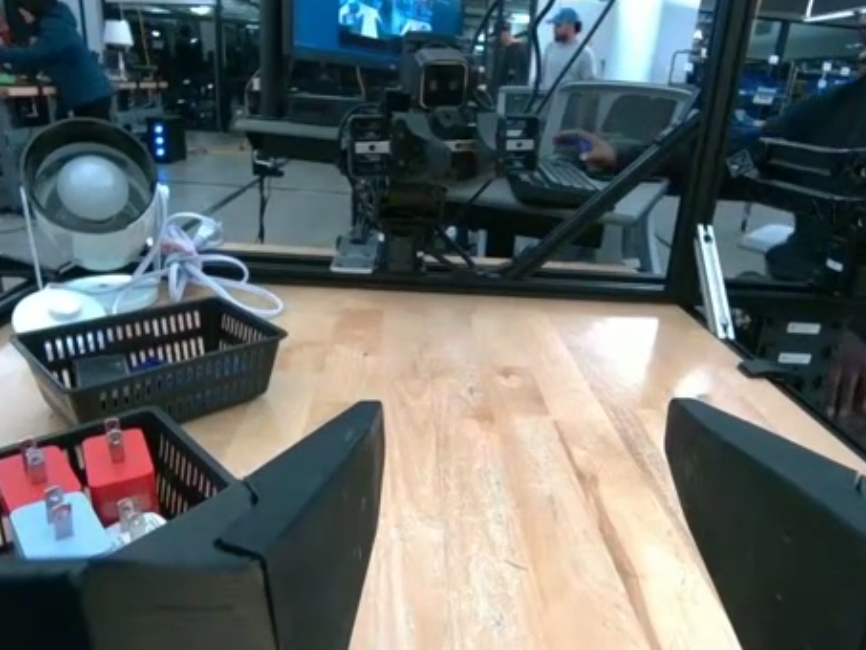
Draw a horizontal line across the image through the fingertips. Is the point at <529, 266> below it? No.
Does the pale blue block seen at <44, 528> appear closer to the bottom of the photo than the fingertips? Yes.
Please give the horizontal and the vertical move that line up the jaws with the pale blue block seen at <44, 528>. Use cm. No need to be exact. 18cm left and 11cm down should do it.
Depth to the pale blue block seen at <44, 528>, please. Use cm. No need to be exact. About 25cm.
